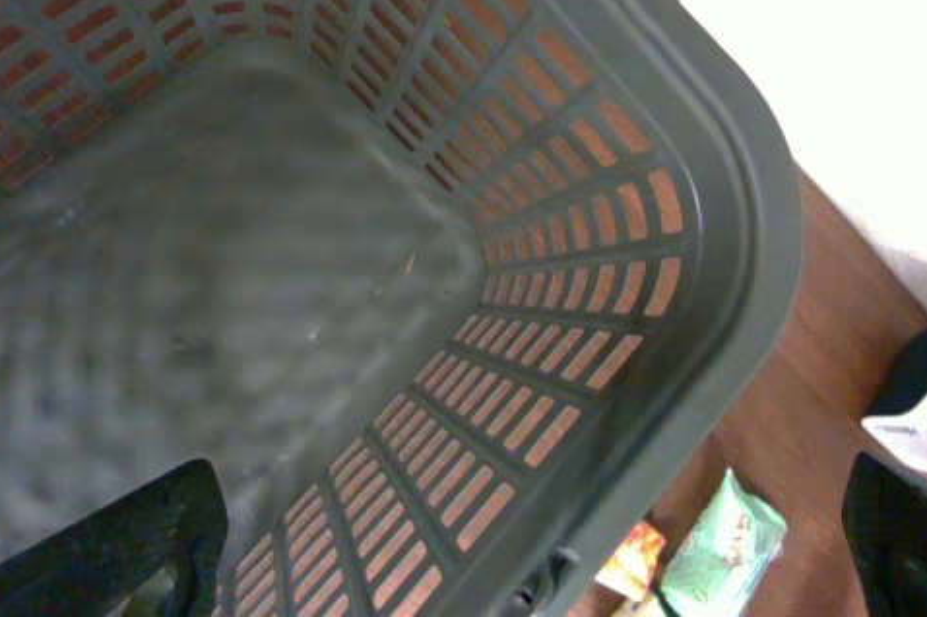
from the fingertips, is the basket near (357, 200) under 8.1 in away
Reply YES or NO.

NO.

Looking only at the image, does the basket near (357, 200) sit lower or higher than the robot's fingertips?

Higher.

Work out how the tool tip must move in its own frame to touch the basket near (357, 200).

4.8 in left, 2.8 in down and 12.8 in forward.

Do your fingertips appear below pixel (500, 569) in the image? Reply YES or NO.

NO.

